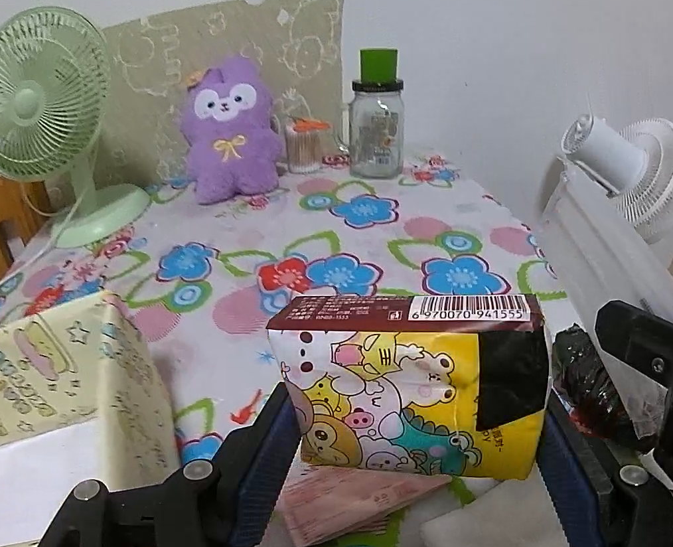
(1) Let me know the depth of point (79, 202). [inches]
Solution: Looks like 19.3 in.
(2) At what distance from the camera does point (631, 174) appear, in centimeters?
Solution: The camera is 59.3 cm from point (631, 174).
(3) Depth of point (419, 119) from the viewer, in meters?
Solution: Close to 0.686 m.
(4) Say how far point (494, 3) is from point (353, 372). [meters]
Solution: Roughly 0.746 m.
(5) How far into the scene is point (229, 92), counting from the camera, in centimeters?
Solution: Point (229, 92) sits about 53.7 cm away.
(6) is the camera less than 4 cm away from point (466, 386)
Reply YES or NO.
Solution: NO
